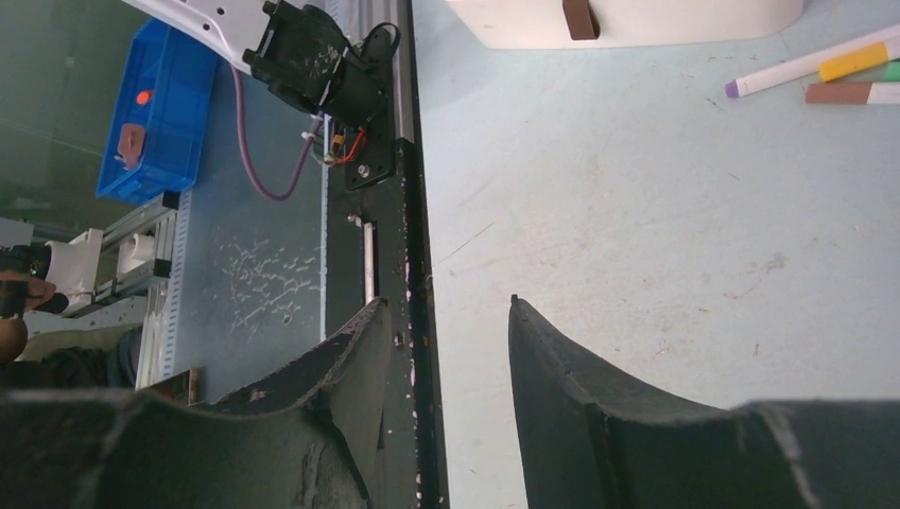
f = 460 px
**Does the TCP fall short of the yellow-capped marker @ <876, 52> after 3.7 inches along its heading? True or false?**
true

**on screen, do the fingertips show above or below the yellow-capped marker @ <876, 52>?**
below

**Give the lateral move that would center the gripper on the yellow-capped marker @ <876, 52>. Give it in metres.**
right by 0.252 metres

